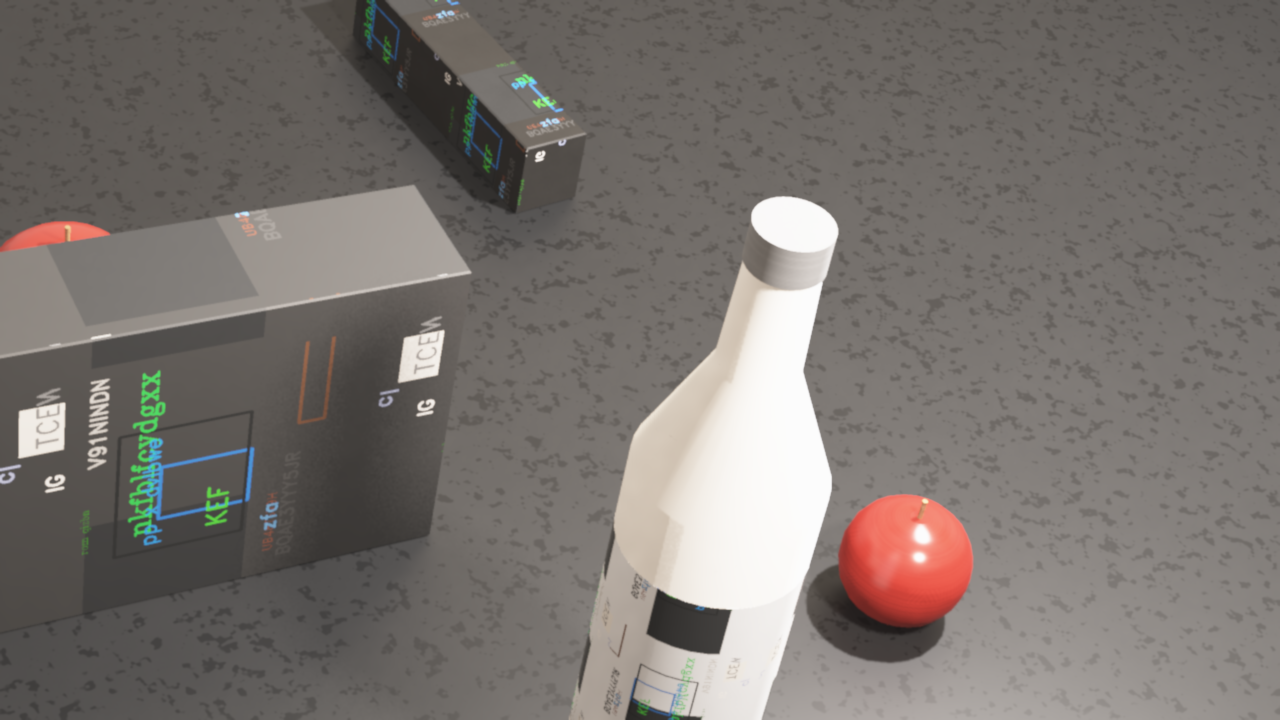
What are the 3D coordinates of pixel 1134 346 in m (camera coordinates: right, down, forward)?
(0.262, -0.007, 1.344)

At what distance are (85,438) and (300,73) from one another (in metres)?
0.436

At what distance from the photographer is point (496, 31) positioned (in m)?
1.468

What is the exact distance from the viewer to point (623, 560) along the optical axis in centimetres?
94.8

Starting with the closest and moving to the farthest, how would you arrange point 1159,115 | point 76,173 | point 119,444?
point 119,444, point 76,173, point 1159,115

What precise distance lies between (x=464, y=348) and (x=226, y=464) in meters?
0.217

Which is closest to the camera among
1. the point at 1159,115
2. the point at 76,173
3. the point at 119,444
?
the point at 119,444

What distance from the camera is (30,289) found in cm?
99.6

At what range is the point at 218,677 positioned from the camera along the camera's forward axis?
1.066 metres

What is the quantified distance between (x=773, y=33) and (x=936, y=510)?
0.463 metres

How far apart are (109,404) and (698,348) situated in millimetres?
367

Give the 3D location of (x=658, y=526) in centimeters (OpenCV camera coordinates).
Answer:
(0.7, 6.1, 92.2)

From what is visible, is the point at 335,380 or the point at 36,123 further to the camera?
the point at 36,123

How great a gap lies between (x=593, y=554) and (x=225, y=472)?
0.185m

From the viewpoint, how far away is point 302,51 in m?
1.420

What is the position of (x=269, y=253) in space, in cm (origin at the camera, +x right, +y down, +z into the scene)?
(-15.2, -4.4, 103.7)

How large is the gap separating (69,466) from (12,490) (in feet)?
0.079

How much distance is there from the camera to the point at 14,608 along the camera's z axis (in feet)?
3.471

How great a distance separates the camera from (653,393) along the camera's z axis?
1.250 meters

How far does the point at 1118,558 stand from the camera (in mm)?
1216

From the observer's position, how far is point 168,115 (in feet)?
4.445

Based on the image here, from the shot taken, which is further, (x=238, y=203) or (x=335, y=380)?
(x=238, y=203)

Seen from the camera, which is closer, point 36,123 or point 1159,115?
point 36,123
